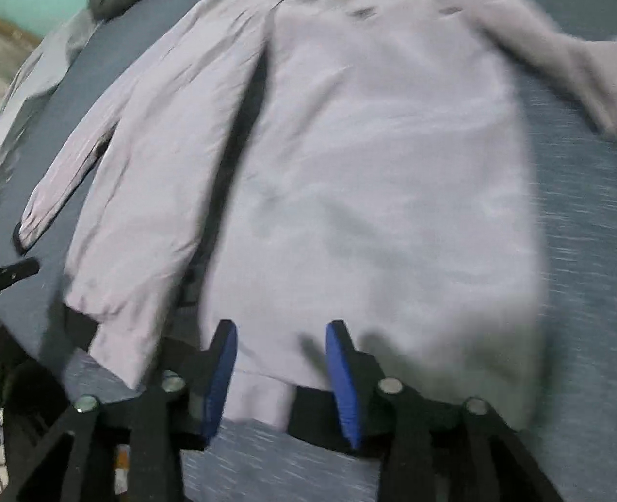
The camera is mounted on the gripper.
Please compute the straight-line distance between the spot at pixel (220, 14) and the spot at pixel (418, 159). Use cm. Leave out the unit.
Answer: 39.6
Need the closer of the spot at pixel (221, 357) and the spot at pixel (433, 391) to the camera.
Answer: spot at pixel (221, 357)
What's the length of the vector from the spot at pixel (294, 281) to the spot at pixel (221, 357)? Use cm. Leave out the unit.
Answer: 10.5
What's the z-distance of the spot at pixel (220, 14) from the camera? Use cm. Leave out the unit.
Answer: 34.4
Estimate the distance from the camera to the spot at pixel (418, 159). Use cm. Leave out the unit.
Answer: 19.7
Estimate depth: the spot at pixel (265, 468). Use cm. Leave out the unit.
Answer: 16.1
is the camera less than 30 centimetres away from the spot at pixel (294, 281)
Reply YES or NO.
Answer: YES
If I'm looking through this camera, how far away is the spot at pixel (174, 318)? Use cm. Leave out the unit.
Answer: 22.1
